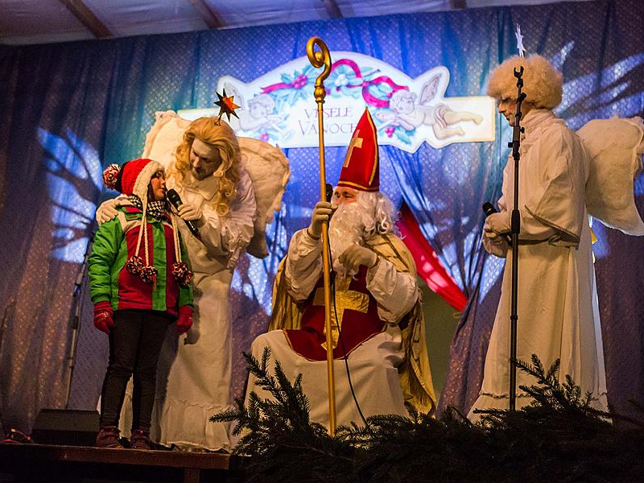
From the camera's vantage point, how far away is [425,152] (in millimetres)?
6117

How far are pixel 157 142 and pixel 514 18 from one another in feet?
9.38

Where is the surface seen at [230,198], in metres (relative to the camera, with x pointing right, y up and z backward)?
(-0.43, 0.20, -4.22)

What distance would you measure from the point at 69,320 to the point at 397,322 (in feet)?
10.4

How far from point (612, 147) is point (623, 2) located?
259cm

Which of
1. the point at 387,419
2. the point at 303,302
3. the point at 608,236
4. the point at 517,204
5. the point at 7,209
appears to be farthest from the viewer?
the point at 7,209

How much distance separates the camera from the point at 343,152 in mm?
6217

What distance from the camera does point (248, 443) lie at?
74.6 inches

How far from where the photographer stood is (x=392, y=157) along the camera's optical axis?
20.1 ft

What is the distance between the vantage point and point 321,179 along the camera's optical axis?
359 centimetres

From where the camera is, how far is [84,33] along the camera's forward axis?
23.1ft

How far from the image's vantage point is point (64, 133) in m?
6.88

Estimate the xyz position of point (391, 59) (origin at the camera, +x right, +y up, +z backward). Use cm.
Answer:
(50, 130, -637)

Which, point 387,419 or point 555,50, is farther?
point 555,50

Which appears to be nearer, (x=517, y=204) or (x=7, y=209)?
(x=517, y=204)

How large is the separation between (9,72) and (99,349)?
2.44m

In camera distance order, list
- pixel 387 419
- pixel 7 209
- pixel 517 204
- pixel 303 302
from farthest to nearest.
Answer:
pixel 7 209 → pixel 303 302 → pixel 517 204 → pixel 387 419

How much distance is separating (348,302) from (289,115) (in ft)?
8.79

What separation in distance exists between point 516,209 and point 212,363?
1562 mm

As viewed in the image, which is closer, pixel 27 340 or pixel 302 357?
pixel 302 357

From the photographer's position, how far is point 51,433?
3.72m

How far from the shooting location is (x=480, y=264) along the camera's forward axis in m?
5.83

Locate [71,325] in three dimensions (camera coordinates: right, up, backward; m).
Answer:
(-1.80, -0.60, -6.40)
